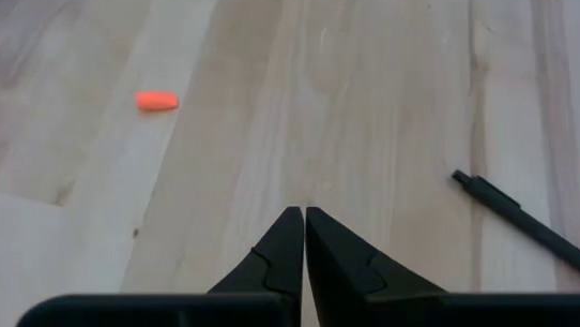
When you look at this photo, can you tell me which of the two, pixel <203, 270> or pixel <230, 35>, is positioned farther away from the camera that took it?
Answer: Pixel <230, 35> is more distant.
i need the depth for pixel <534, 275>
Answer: Maybe 200 mm.
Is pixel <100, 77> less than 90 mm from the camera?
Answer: No
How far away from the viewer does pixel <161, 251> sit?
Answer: I'd say 186 mm.
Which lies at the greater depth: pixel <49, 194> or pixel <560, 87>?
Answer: Pixel <560, 87> lies farther out.
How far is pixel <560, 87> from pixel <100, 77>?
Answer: Somewhere around 314 mm.
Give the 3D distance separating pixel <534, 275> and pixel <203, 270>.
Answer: The distance is about 184 mm.
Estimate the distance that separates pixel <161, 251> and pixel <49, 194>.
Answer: About 75 mm apart.
